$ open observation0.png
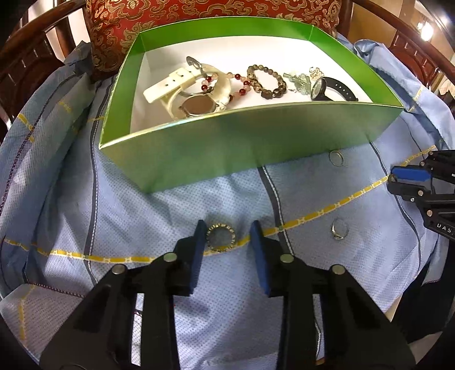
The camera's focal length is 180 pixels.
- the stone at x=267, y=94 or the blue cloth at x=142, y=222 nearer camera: blue cloth
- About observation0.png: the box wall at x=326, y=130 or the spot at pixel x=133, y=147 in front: spot at pixel x=133, y=147
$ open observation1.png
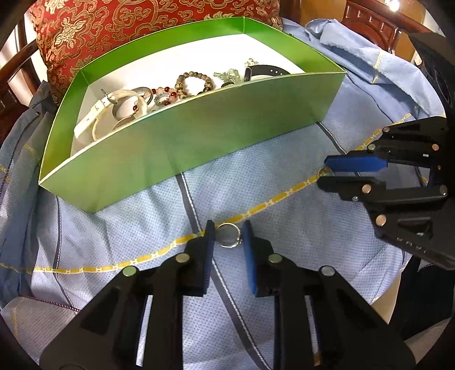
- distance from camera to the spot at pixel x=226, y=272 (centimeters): 11.2
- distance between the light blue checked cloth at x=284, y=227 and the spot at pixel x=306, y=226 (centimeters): 1.8
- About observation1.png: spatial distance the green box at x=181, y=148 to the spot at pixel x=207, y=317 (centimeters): 12.2
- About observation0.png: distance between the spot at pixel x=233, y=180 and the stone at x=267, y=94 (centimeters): 11.0
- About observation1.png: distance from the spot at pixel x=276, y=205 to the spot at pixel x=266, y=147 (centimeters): 5.7
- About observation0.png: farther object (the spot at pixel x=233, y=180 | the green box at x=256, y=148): spot at pixel x=233, y=180
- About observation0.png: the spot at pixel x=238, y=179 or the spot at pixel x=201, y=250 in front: spot at pixel x=201, y=250
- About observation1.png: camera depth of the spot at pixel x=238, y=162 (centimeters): 15.1
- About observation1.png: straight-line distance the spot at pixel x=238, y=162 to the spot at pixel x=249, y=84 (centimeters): 7.2
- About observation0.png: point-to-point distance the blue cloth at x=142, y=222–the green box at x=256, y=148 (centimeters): 10.3
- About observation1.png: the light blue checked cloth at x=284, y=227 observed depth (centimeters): 12.5
